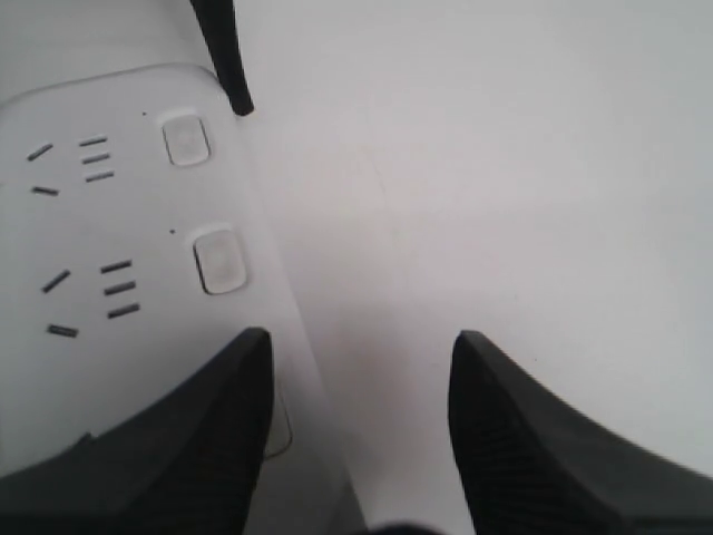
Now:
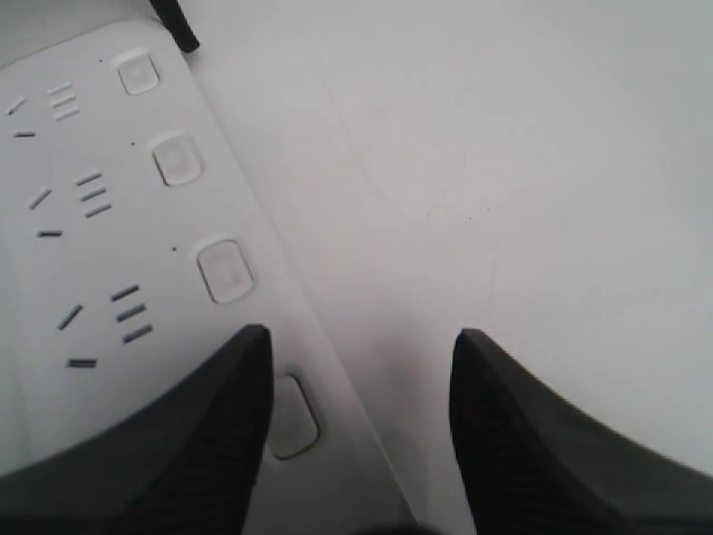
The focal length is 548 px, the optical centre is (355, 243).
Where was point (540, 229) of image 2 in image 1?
hidden
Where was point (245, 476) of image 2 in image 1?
on the gripper
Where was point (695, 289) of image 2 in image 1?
out of view
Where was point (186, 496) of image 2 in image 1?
on the gripper
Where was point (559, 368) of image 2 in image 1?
out of view
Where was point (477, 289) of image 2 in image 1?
hidden
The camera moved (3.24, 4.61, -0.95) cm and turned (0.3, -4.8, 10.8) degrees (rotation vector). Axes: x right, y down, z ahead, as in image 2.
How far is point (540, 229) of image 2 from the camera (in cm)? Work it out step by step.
Match in image 1: hidden, so can't triangulate
Estimated depth ≈ 16.5 cm
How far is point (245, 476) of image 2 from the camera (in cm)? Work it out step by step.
Match in image 1: it moves with the camera, so can't triangulate
Estimated depth ≈ 10.0 cm
